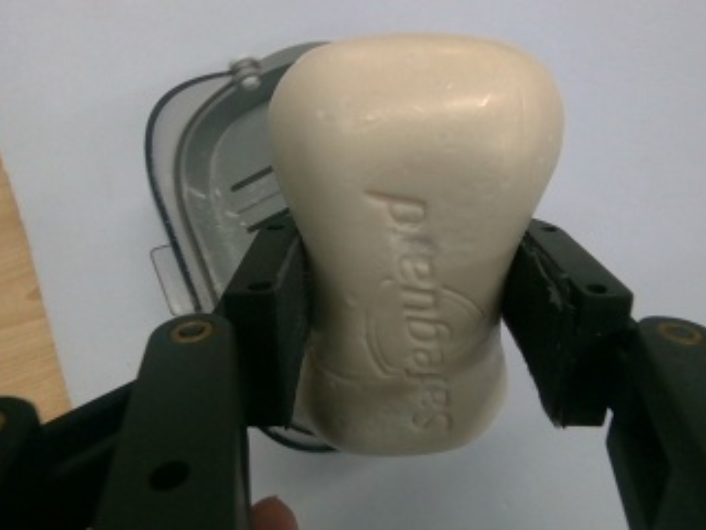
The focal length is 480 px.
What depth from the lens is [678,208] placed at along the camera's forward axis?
19.7cm

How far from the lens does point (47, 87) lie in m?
0.200

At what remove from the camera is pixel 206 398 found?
0.061 metres

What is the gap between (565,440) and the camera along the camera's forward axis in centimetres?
18.3

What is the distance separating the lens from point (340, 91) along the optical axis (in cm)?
7.5

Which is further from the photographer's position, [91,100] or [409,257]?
[91,100]

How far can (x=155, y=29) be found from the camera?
0.205 m

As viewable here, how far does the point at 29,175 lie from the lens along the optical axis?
0.194m

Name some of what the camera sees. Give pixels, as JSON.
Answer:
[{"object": "clear soap dish", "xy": [210, 210]}]

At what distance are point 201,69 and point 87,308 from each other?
0.349 ft

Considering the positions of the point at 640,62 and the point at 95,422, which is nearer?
the point at 95,422

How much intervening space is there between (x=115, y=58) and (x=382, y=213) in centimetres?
17.9

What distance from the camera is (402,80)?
0.075 metres

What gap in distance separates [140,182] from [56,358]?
2.95 inches

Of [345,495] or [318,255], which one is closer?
[318,255]

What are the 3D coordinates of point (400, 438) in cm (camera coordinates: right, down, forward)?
(1.0, 3.6, 10.0)

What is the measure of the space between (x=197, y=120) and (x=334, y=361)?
0.332 ft

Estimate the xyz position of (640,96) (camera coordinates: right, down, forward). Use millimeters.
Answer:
(128, -75, 205)
